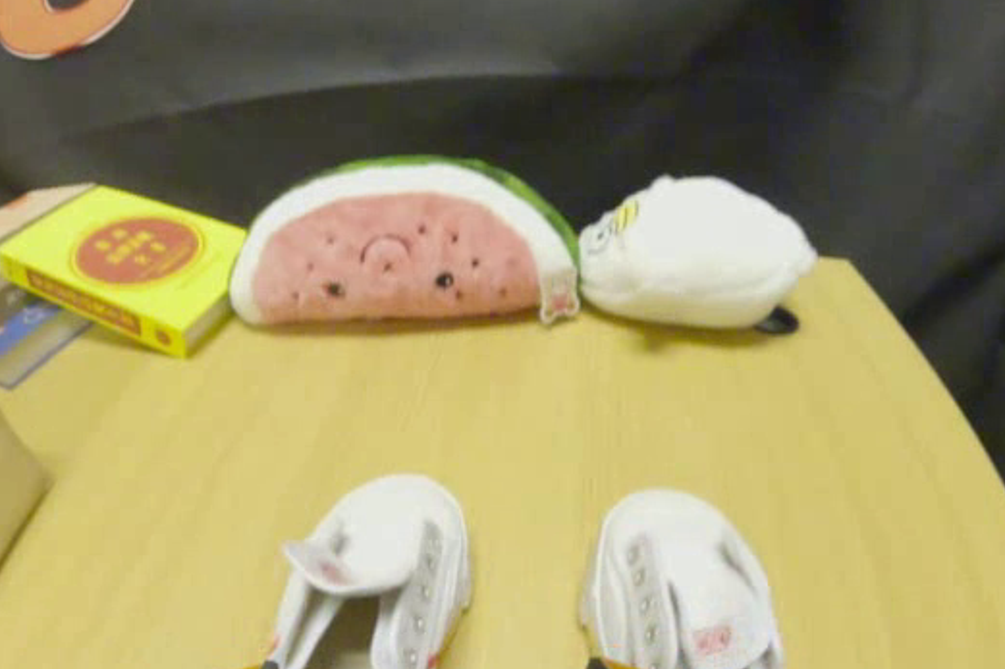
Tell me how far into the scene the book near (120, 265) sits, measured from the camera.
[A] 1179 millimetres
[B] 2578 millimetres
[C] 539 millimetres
[C] 539 millimetres
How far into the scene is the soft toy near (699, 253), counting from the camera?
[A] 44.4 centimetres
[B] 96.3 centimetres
[A] 44.4 centimetres
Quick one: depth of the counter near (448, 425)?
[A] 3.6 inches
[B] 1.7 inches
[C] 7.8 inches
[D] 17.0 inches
[D] 17.0 inches
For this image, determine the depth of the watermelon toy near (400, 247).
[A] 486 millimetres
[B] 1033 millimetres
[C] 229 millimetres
[A] 486 millimetres
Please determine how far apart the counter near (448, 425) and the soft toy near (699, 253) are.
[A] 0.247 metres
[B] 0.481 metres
[A] 0.247 metres
